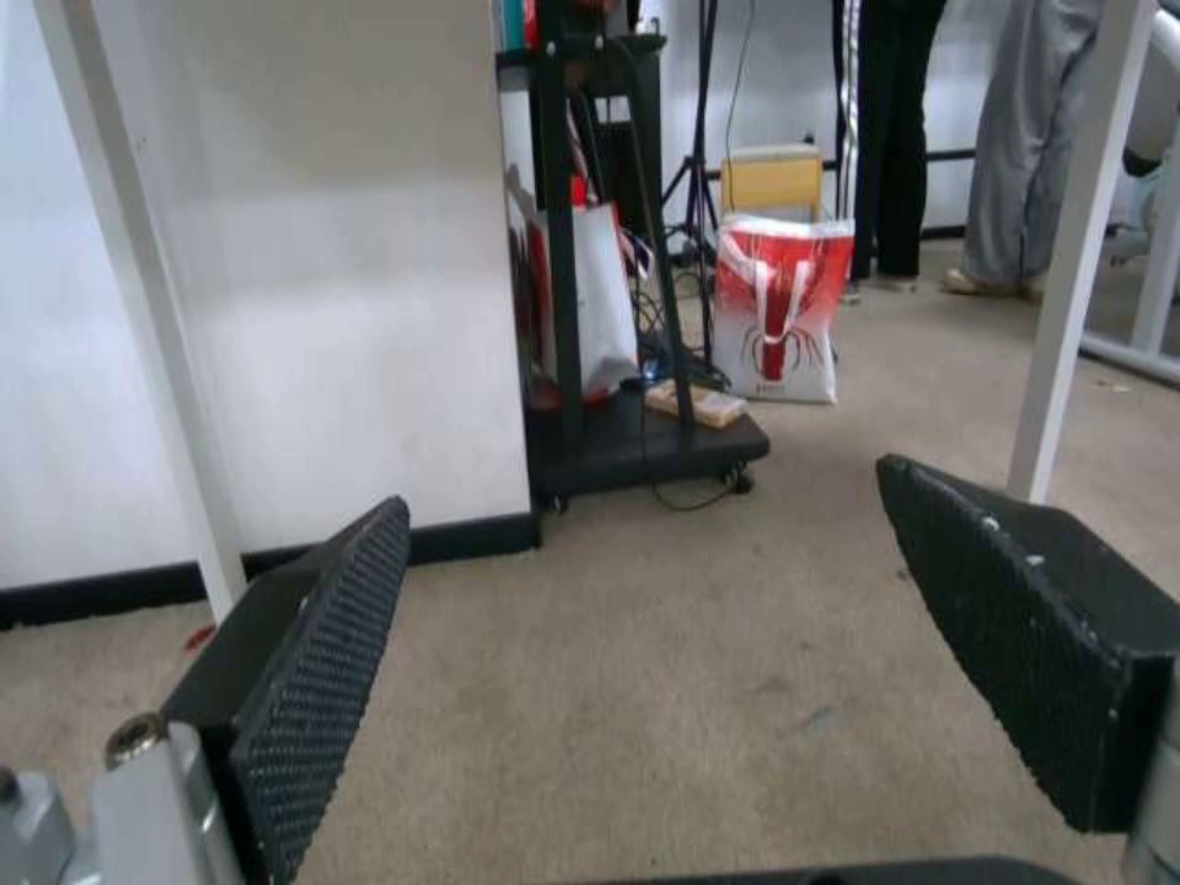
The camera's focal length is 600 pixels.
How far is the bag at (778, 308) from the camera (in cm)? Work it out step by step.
Actual size ≈ 26.0 cm
Edges: (716, 304), (835, 312)
Size in the image = √((835 − 716)² + (312 − 304)²) = 119 px
Depth = focal length × actual size / size in the image = 600 × 26.0 / 119 = 131.1 cm
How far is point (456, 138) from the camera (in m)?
0.791
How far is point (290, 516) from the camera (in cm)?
89.9
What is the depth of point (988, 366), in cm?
153.2
